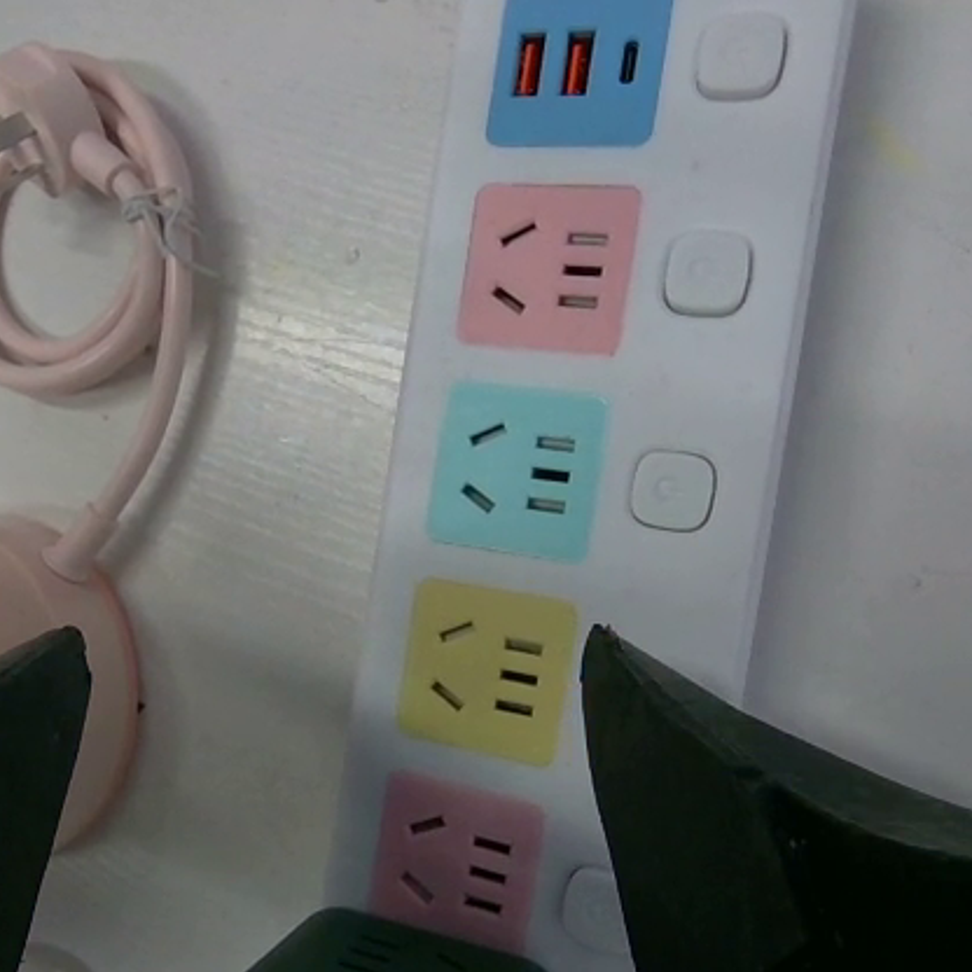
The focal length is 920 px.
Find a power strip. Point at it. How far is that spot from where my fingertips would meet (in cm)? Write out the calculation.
Where the fingertips would meet: pixel (329, 656), depth ≈ 14.9 cm
Power strip: pixel (636, 143), depth ≈ 18.0 cm
Ahead = object depth − fingertip depth = 18.0 − 14.9 = 3.1 cm
Right of the fingertips ≈ 6.0 cm
Down from the fingertips ≈ -9.7 cm
Distance = √(ahead² + right² + down²) = √(3.1² + 6.0² + (-9.7)²) = 11.8 cm
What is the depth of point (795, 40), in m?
0.170
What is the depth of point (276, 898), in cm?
23.7
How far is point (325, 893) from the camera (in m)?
0.202
